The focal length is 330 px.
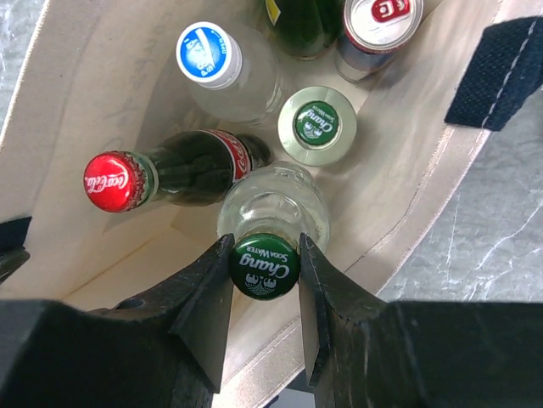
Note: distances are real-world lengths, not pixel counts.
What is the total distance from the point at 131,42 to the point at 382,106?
20.7cm

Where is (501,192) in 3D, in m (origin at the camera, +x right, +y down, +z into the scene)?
(0.243, -0.010, 0.359)

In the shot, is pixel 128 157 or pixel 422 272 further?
pixel 422 272

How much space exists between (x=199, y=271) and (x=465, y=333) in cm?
7.6

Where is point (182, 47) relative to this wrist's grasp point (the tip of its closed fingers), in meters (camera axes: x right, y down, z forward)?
(-0.043, -0.098, 0.021)

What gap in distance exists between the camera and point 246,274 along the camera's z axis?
97 mm

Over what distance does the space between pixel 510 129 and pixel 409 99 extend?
7.83 inches

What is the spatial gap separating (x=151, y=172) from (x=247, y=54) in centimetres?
8.9

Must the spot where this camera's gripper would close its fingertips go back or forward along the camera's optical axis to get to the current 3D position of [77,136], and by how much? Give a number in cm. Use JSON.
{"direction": "forward", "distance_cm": 3.2}

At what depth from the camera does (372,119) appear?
306 mm

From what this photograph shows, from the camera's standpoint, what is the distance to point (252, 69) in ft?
0.647

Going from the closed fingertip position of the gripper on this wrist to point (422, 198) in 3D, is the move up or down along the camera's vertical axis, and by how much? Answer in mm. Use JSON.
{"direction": "up", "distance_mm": 20}

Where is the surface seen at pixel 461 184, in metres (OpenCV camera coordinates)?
(0.201, -0.020, 0.363)

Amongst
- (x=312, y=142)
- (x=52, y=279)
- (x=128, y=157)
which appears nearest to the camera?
(x=128, y=157)

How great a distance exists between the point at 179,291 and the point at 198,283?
1.1 centimetres

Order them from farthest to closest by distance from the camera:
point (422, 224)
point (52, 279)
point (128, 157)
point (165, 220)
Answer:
point (165, 220) → point (52, 279) → point (128, 157) → point (422, 224)

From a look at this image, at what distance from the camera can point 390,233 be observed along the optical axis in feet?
0.450

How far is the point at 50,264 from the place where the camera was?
221mm

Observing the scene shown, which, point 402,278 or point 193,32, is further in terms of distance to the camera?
point 402,278

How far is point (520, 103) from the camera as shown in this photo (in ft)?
0.364

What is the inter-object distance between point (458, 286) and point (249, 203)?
32.9 cm

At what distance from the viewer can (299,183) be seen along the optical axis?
0.174 metres

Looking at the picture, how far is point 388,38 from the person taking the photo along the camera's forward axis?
227mm

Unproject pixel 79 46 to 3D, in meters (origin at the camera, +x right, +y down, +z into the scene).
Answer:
(-0.091, -0.071, 0.151)

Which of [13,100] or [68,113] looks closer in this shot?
[13,100]

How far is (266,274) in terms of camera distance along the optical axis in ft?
0.322

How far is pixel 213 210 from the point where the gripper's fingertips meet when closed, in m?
0.253
